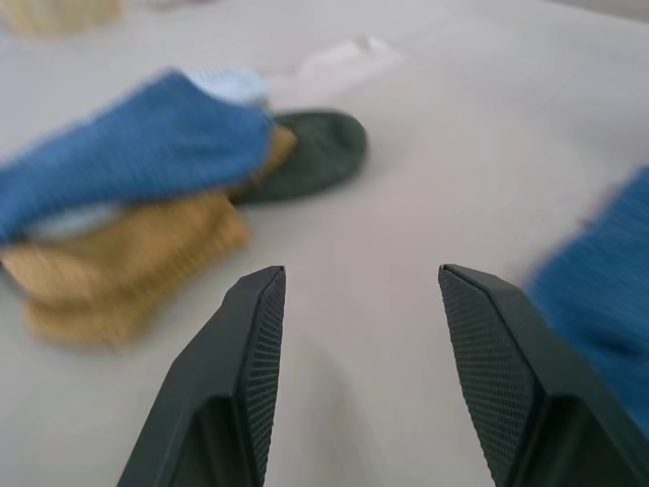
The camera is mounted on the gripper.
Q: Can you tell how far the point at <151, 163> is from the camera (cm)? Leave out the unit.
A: 18.3
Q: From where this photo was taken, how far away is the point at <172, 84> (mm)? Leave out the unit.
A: 217
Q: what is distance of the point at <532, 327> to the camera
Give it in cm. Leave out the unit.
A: 6.8
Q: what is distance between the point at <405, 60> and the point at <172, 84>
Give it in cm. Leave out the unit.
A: 18.2
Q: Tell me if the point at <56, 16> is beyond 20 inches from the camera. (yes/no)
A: no
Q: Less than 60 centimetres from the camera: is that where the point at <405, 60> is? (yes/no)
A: yes
